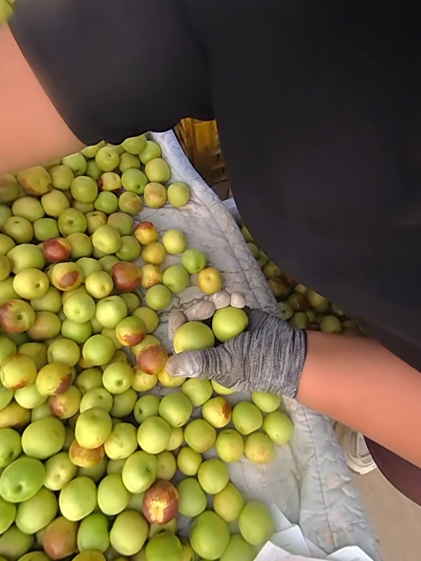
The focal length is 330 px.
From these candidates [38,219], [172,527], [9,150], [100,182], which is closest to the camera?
[9,150]

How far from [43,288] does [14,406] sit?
0.440ft

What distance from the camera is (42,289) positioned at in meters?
0.38

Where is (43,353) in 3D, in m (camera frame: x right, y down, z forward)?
(-0.196, 0.086, 0.382)

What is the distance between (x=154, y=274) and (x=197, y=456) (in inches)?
9.14

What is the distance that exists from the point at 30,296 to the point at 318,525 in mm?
408

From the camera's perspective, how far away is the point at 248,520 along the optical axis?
13.69 inches

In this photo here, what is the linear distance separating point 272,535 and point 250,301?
27.0 cm

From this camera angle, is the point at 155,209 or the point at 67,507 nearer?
the point at 67,507

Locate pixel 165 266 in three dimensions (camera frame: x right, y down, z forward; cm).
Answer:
(-6.7, -2.2, 48.6)

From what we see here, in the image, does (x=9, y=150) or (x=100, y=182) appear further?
(x=100, y=182)

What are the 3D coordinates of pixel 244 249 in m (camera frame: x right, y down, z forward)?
(0.051, -0.047, 0.495)

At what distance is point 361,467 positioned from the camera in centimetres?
68.7

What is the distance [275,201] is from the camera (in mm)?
282

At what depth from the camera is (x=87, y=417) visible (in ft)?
1.09

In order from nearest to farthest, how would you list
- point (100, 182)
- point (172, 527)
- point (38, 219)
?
1. point (172, 527)
2. point (38, 219)
3. point (100, 182)

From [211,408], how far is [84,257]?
25.5 cm

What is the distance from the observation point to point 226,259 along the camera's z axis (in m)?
0.48

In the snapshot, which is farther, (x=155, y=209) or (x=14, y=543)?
(x=155, y=209)

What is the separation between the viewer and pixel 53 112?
0.29 m

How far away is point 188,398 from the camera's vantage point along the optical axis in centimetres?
38.9

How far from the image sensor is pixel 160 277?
0.45 metres

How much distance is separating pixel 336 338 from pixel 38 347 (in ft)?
1.09
